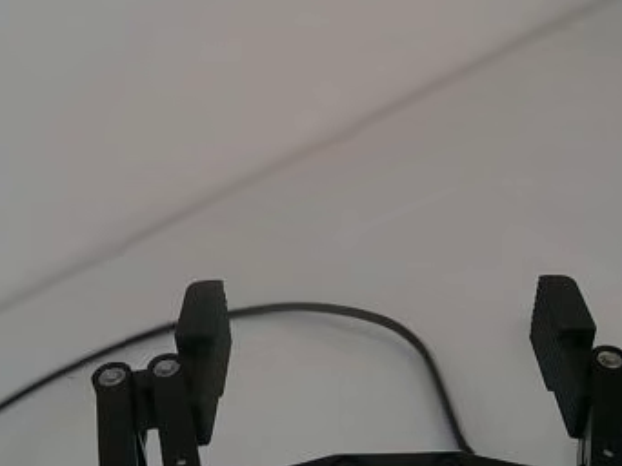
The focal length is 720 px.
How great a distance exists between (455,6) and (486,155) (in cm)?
17.2

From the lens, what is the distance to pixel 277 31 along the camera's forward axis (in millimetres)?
503

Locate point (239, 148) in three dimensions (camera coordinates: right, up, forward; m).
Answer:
(-0.051, 0.061, 0.522)

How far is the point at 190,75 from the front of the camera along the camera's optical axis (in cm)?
47.3

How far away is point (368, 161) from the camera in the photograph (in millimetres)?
538

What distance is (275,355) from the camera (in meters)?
0.380

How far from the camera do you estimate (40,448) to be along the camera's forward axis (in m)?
0.362

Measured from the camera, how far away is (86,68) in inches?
16.82

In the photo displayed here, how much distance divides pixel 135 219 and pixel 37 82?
0.369ft

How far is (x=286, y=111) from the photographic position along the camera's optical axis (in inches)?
21.05

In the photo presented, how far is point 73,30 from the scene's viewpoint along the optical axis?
1.357 feet

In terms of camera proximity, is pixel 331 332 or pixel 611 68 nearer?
pixel 331 332

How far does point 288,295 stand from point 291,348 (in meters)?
0.046

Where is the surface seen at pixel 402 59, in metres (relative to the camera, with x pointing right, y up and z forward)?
(0.076, 0.143, 0.588)

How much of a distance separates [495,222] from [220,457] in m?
0.213

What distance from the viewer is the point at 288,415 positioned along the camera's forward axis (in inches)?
13.43

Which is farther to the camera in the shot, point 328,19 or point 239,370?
point 328,19

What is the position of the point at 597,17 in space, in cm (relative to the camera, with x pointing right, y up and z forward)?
(28.1, 21.2, 68.4)

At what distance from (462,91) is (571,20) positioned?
0.581ft

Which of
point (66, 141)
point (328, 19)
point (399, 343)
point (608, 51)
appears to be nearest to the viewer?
point (399, 343)

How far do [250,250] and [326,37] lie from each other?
175 millimetres

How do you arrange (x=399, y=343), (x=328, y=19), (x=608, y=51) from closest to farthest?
(x=399, y=343)
(x=328, y=19)
(x=608, y=51)

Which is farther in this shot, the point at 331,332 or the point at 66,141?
the point at 66,141
